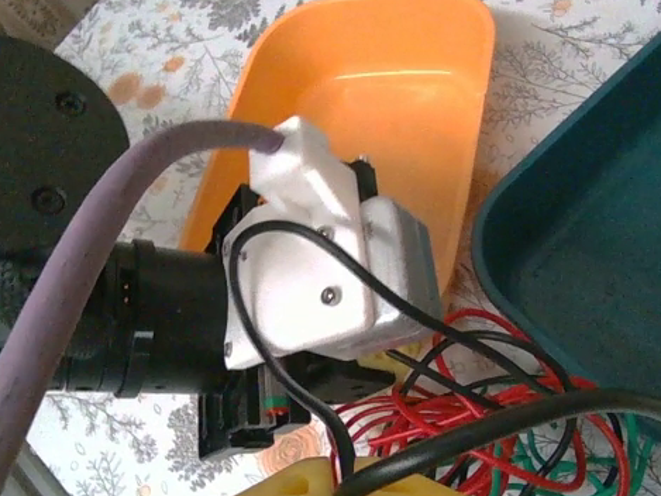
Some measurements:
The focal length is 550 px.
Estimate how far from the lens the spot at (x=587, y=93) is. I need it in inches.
approximately 14.1 inches
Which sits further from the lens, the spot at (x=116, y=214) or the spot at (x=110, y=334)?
the spot at (x=110, y=334)
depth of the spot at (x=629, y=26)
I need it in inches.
approximately 14.6 inches
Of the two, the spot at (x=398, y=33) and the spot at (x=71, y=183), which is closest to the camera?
the spot at (x=71, y=183)
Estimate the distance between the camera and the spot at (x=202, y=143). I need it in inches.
approximately 4.6 inches
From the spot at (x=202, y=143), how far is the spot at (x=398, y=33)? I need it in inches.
approximately 12.0 inches
